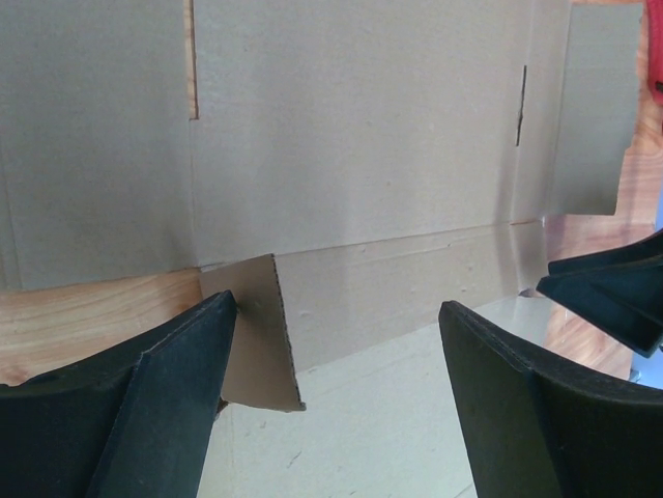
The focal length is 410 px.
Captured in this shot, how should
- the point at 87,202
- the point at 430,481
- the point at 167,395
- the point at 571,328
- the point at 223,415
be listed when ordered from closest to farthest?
the point at 167,395, the point at 87,202, the point at 223,415, the point at 430,481, the point at 571,328

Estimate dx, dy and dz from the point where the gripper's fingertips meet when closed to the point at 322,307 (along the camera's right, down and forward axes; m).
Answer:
(-0.007, 0.011, 0.070)

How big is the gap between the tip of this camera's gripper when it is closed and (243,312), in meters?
0.034

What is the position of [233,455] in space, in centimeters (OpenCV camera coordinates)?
(-5.2, 10.1, 19.9)

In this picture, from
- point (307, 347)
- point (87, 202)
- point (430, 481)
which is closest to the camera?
point (87, 202)

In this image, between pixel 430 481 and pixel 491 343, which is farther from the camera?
pixel 430 481

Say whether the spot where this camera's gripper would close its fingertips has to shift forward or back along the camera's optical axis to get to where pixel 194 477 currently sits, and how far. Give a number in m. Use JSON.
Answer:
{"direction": "back", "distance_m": 0.038}

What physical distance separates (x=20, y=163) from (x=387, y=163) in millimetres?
170

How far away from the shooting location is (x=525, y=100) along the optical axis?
319mm

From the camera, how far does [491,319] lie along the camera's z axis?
0.341 metres

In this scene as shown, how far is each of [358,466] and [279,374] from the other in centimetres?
15.6

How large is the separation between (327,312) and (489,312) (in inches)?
6.89

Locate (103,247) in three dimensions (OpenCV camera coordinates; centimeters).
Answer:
(-8.7, -0.2, 14.9)

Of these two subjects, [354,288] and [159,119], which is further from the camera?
[354,288]

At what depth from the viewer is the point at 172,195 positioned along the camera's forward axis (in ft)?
0.532

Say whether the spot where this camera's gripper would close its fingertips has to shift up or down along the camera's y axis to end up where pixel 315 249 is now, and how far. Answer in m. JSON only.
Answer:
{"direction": "up", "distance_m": 0.020}

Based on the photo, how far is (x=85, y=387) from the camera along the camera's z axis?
0.065m

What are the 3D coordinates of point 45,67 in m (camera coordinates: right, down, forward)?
(-0.095, -0.060, 0.130)

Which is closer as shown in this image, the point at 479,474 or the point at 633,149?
the point at 479,474

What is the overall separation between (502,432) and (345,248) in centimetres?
14.4

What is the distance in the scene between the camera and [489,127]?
292 mm

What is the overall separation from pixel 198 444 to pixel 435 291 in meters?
0.203

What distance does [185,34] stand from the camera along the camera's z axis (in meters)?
0.155

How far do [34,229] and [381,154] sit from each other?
0.544 ft

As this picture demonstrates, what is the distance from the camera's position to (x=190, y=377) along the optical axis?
0.106 m

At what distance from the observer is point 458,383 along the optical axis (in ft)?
0.409

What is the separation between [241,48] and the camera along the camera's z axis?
0.556ft
